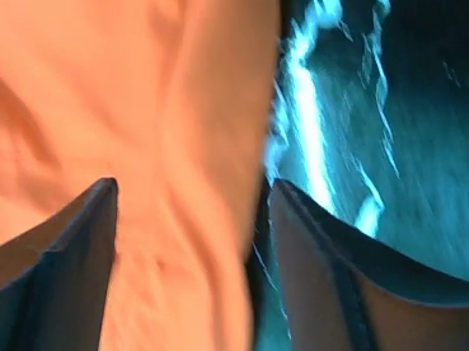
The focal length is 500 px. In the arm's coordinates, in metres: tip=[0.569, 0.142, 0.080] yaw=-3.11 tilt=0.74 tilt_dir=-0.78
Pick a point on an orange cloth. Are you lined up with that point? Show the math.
Orange cloth: pixel (98, 1)
Going straight down, the gripper lands at: (283, 121)
Error right in the picture ≈ -0.079 m
Error up in the picture ≈ 0.046 m
Picture right, in the arm's axes = (cos(yaw), sin(yaw)) = (cos(-3.11), sin(-3.11)) = (-1.000, -0.032)
Picture up, in the arm's axes = (-sin(yaw), cos(yaw)) = (0.032, -1.000)
Move = error right × picture right + error up × picture up = -0.079 × (-1.000, -0.032) + 0.046 × (0.032, -1.000) = (0.080, -0.043) m
New position = tip + move = (0.569, 0.142) + (0.080, -0.043) = (0.649, 0.099) m
Distance to move = √(0.080² + (-0.043)²) = 0.091 m
Lined up (within 0.02 m)? 0.091 ≥ 0.02, so no
